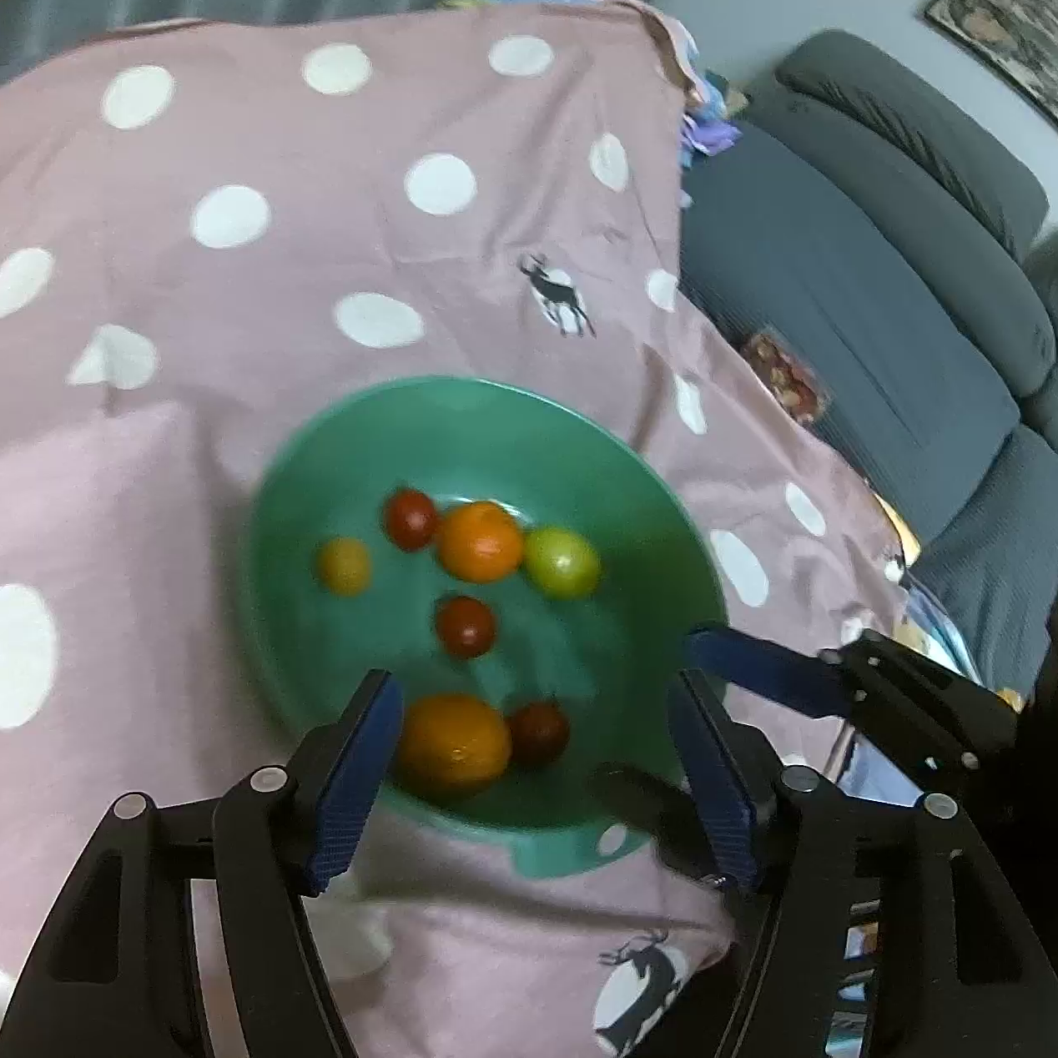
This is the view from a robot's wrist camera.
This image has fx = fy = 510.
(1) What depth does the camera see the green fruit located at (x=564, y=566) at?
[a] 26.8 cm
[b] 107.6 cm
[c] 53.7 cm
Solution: a
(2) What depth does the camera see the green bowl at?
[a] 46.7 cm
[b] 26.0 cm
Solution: b
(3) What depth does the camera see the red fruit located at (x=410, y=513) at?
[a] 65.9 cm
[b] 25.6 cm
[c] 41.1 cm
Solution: b
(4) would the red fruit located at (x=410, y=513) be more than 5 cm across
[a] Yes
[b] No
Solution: b
